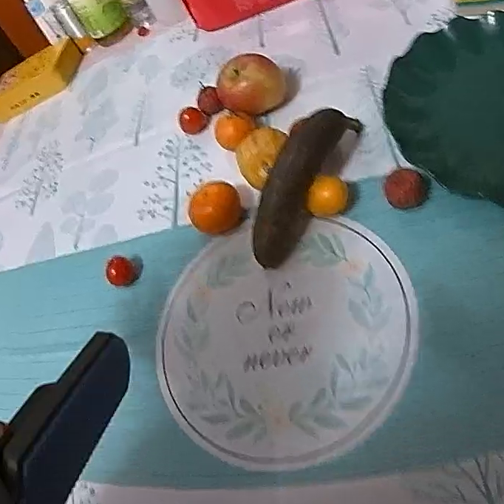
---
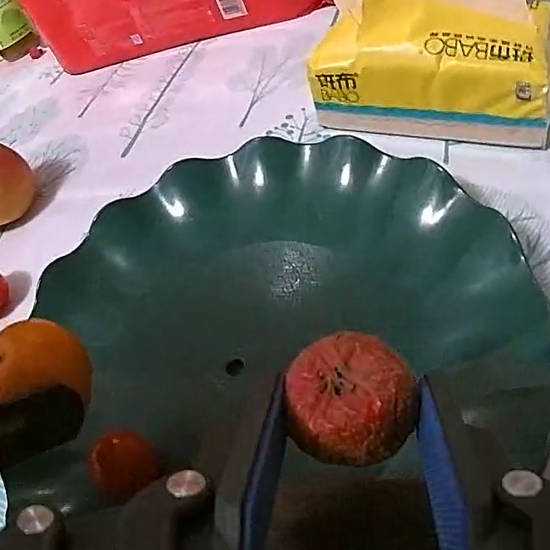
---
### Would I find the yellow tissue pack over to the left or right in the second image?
Right.

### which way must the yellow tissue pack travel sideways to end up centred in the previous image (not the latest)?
Right.

